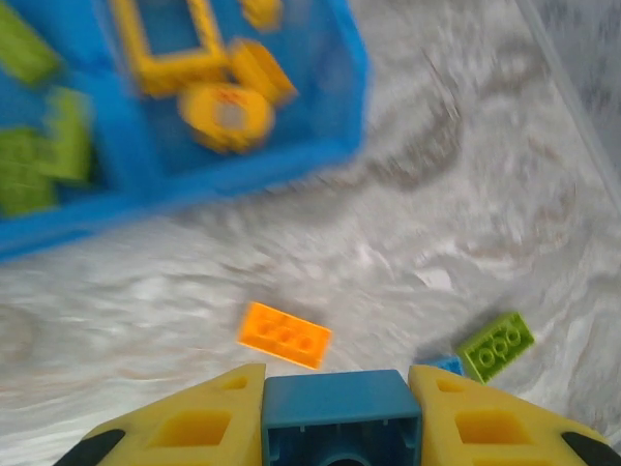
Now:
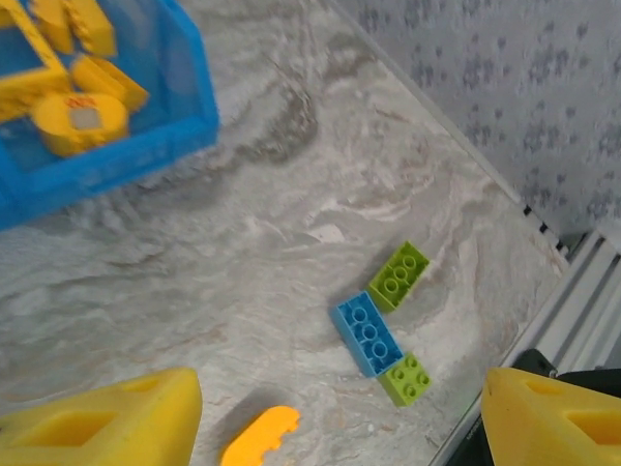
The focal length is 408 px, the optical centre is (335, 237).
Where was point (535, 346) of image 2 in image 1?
[619, 451]
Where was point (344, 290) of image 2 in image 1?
[435, 343]
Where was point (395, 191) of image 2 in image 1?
[521, 244]
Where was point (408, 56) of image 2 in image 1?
[585, 70]
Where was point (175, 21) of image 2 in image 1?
[347, 44]
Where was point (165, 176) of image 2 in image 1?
[291, 184]
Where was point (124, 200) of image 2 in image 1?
[249, 202]
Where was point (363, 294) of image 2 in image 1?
[455, 361]
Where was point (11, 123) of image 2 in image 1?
[165, 101]
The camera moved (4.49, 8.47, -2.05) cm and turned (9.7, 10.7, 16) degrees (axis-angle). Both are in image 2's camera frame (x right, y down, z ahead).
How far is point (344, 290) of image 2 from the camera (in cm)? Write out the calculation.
Match in image 1: (435, 343)
Lens distortion: small
Without the rotation = (435, 343) rotated by (-9.7, -10.7, -16) degrees = (396, 392)
Parallax in y = 392 - 290 = 102 px
Pixels from centre = 392 - 237 = 155 px
Depth = (focal length · move down - pixels from centre · move ahead) / parallax = (408 · 8.47 - 155 · (-2.05)) / 102 = (3455.76 - (-317.75)) / 102 = 3773.51 / 102 = 37.0 cm
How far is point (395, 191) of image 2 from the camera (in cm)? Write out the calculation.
Match in image 1: (521, 244)
Lens distortion: small
Without the rotation = (521, 244) rotated by (-9.7, -10.7, -16) degrees = (441, 272)
Parallax in y = 272 - 191 = 81 px
Pixels from centre = 272 - 237 = 35 px
Depth = (focal length · move down - pixels from centre · move ahead) / parallax = (408 · 8.47 - 35 · (-2.05)) / 81 = (3455.76 - (-71.75)) / 81 = 3527.51 / 81 = 43.5 cm
